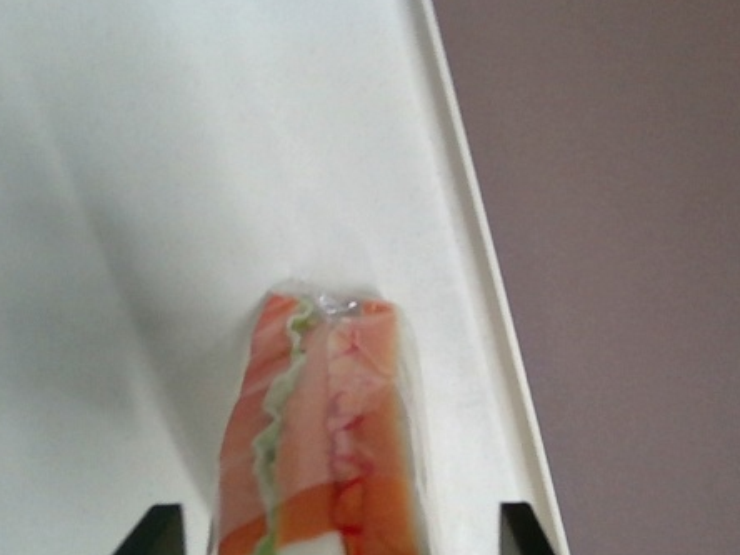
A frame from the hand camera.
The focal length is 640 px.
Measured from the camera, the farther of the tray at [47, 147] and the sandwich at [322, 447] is the tray.
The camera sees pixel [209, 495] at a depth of 224mm.
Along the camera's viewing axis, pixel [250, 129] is 229mm out.
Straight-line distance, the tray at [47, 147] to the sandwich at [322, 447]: 144mm.
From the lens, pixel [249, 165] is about 228mm away.
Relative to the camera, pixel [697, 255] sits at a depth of 264mm.
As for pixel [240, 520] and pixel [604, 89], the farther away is pixel [604, 89].
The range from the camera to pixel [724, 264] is 266mm.
